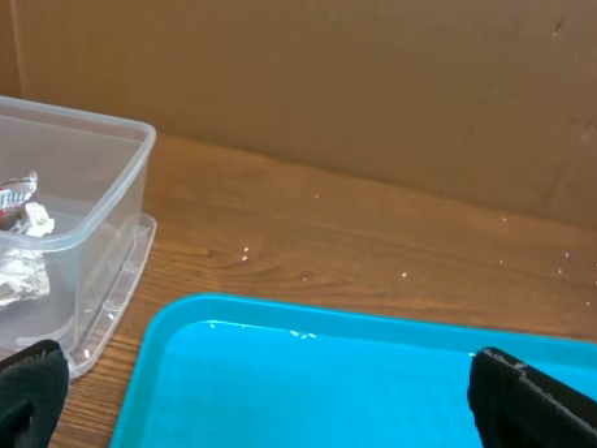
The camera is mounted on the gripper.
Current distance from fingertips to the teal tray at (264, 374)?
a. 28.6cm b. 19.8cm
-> b
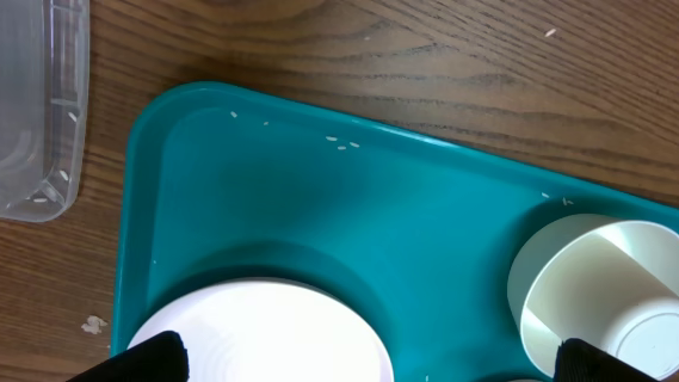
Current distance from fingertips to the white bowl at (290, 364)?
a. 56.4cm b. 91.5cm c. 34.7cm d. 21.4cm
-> d
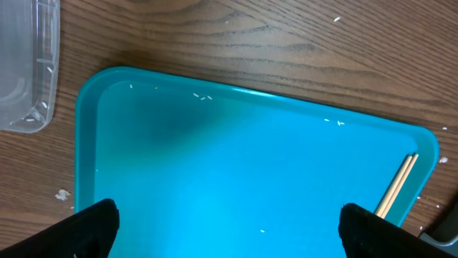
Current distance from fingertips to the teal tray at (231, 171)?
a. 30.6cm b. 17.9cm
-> b
